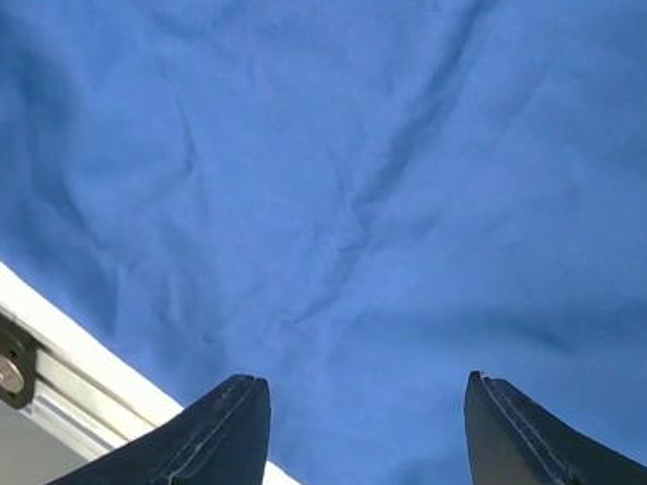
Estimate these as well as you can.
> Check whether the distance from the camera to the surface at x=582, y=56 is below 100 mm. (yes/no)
no
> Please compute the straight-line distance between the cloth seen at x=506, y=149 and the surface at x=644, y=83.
50 mm
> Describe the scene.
A wrinkled blue cloth fills most of the view. A pale metal rail with a dark fitting runs diagonally across the lower left corner, with a grey surface beyond it. Two dark gripper fingers reach in from the bottom edge.
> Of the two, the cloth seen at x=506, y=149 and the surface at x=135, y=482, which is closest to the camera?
the surface at x=135, y=482
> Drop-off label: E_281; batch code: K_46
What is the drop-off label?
E_281
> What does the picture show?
A creased blue fabric beside a light metal rail, seen from above between two dark gripper fingers.
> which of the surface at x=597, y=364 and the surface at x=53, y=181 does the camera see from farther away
the surface at x=53, y=181
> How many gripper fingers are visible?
Two
